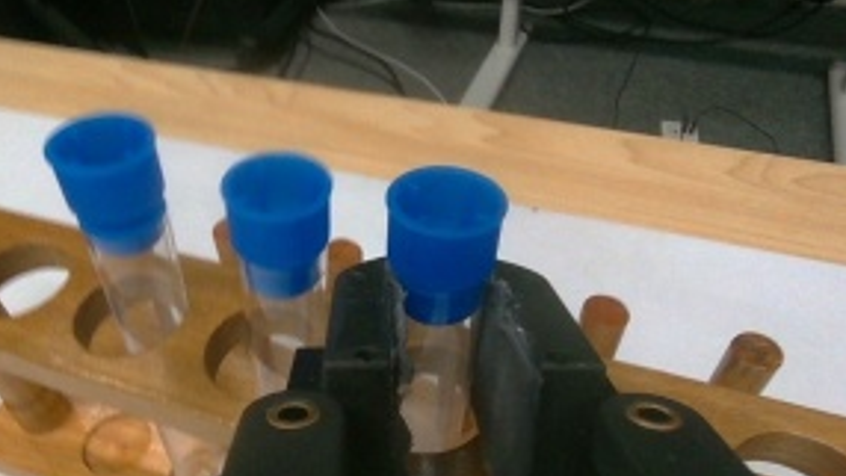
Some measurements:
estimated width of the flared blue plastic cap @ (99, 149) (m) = 0.014
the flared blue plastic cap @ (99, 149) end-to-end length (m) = 0.022
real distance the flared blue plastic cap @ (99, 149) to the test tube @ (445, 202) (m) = 0.056
